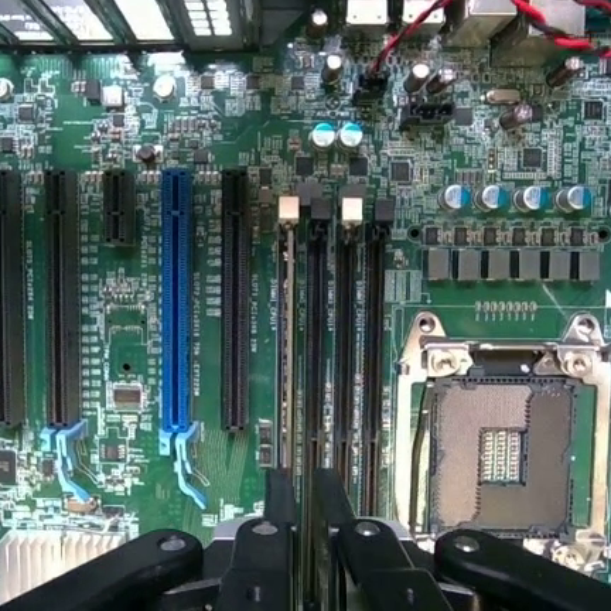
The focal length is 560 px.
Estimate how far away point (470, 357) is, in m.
0.197
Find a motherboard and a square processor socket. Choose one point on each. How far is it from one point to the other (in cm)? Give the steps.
Motherboard: at (190, 275), depth ≈ 19.8 cm
Square processor socket: at (501, 433), depth ≈ 19.8 cm
Difference across the image ≈ 12.5 cm
Depth difference = 19.8 - 19.8 = 0.0 cm
Total distance = √(difference across the image² + depth difference²) = √(12.5² + 0.0²) = 12.5 cm
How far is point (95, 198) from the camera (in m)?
0.199
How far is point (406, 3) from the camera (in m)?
0.178
